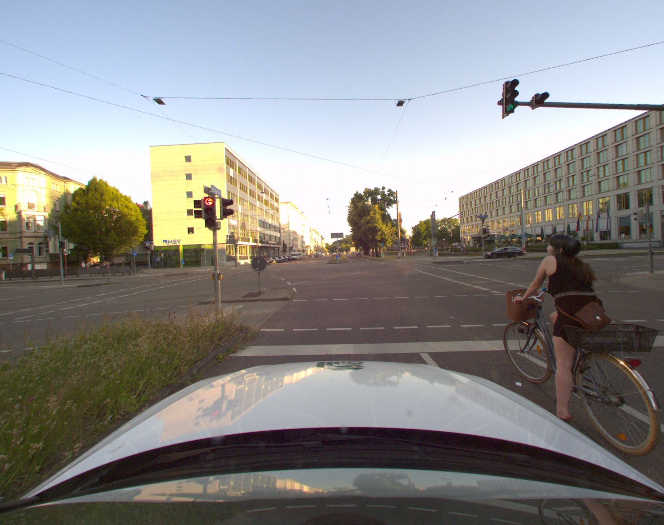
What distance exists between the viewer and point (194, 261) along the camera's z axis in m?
51.1

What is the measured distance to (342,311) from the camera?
790 cm

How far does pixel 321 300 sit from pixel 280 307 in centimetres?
160

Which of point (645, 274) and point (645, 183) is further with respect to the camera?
point (645, 183)

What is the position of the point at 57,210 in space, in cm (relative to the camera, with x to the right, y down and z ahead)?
(-4689, -873, 4994)

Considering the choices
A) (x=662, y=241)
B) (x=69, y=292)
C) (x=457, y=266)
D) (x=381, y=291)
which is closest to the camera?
(x=381, y=291)

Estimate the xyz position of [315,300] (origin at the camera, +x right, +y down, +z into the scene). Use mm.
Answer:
(-529, 1252, 9667)

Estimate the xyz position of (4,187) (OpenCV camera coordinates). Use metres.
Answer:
(-49.47, -11.19, 44.11)

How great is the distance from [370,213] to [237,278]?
5079cm

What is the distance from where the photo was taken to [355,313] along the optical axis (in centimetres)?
749

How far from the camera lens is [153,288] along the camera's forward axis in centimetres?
1691

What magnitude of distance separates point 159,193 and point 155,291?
153 feet

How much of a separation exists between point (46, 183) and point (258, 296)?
59.1 metres

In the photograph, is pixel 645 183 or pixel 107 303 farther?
pixel 645 183

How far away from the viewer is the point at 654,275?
13065 mm

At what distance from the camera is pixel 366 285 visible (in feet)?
44.5

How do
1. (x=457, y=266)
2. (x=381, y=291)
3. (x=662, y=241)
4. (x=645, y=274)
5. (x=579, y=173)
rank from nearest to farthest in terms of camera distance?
(x=381, y=291), (x=645, y=274), (x=457, y=266), (x=662, y=241), (x=579, y=173)

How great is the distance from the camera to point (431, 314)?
7199mm

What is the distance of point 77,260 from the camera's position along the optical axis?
52.9 metres

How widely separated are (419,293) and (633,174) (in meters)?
66.5

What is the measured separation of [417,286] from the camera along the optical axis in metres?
12.8

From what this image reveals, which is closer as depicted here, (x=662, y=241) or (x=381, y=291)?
(x=381, y=291)

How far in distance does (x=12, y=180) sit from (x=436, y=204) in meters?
61.2
